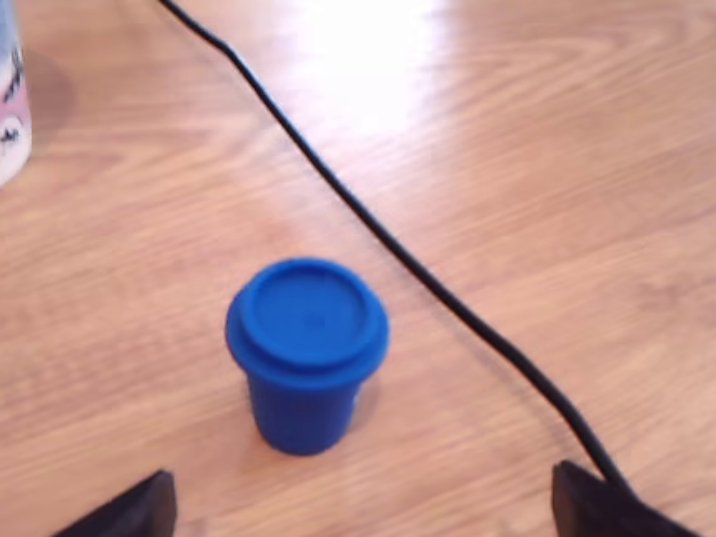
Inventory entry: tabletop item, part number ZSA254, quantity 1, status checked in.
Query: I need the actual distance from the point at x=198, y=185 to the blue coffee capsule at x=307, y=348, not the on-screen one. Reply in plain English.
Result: Roughly 12.0 centimetres.
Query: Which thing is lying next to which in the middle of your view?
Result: The black cable, next to the blue cup-shaped object
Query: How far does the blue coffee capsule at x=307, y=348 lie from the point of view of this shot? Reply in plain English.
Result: The camera is 15.5 centimetres from the blue coffee capsule at x=307, y=348.
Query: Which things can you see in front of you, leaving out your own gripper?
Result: I can see a small blue cup-shaped object with a wide rim, a black cable and part of a pale patterned object at the left edge, all on a brown surface.
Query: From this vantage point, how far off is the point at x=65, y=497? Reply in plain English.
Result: Roughly 16.9 centimetres.
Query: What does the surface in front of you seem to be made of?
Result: Wood or wood-look laminate
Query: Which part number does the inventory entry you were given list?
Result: The inventory entry lists part number ZSA254.
